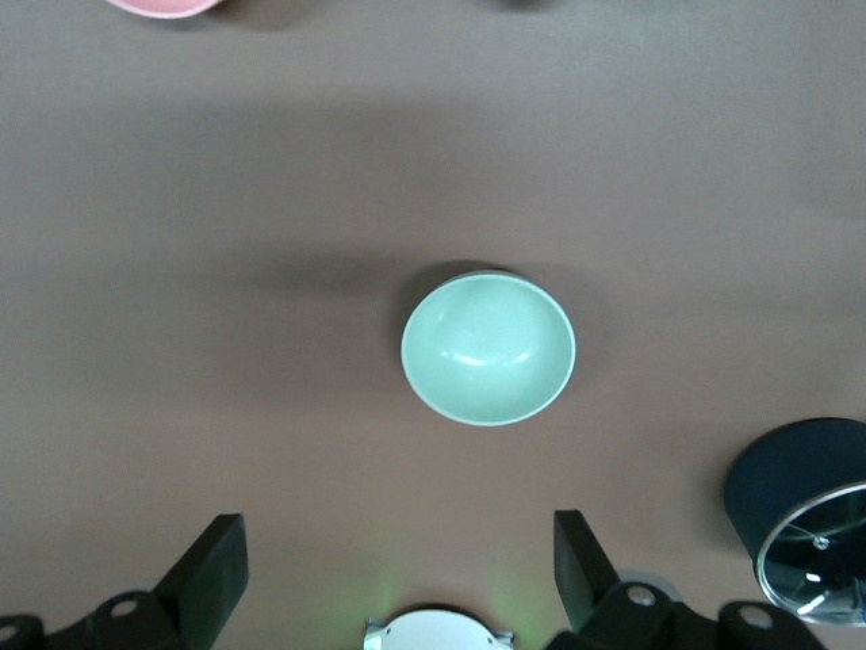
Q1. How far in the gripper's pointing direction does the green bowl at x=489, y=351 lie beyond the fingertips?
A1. 298 millimeters

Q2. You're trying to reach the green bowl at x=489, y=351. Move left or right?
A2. right

